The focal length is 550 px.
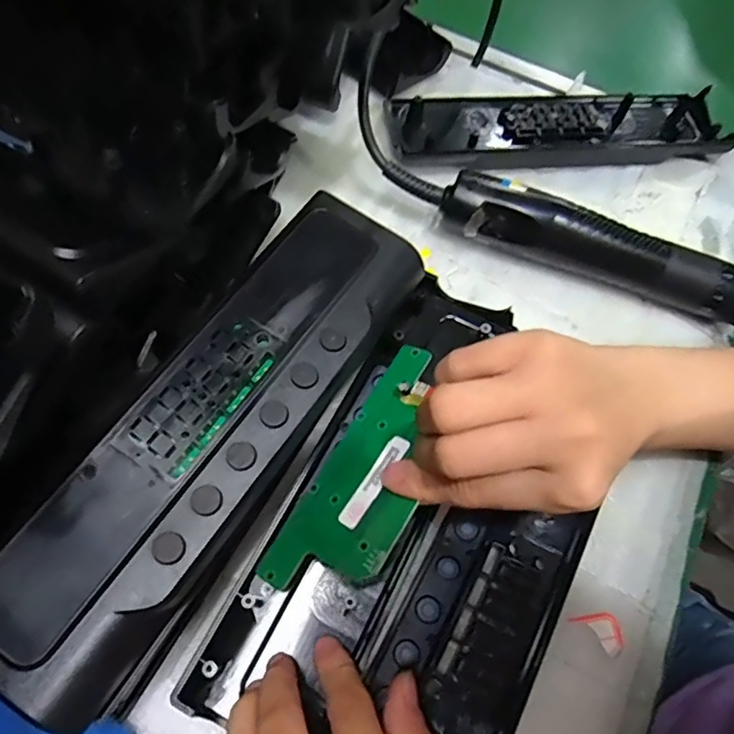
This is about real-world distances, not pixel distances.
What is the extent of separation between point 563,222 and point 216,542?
0.871 ft

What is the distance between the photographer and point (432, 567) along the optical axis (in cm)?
26.3

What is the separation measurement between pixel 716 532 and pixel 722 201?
83.3cm

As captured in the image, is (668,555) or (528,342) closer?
(528,342)

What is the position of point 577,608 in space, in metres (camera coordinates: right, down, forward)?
(0.104, 0.120, 0.266)

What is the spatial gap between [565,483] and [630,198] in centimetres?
26.7

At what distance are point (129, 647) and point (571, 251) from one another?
12.19 inches

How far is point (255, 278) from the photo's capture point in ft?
0.831

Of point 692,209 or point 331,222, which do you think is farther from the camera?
point 692,209

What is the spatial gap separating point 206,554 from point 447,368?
0.122 metres

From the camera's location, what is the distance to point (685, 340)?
350 mm

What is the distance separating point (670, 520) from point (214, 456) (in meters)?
0.243

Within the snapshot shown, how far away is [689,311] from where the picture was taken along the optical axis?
341mm

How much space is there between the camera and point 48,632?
0.189 m

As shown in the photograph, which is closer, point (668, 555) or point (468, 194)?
point (668, 555)

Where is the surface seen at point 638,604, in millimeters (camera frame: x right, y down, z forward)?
(137, 120, 271)

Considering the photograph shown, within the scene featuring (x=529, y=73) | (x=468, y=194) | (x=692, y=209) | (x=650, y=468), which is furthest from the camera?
(x=529, y=73)

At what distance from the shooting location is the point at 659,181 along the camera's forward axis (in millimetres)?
393

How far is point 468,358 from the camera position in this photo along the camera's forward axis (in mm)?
226

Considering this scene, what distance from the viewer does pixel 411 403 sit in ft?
0.903

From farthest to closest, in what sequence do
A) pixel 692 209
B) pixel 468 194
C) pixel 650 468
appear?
pixel 692 209 → pixel 468 194 → pixel 650 468

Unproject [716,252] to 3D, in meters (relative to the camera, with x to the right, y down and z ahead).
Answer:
(0.232, -0.076, 0.369)

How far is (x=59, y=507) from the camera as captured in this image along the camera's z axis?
205mm
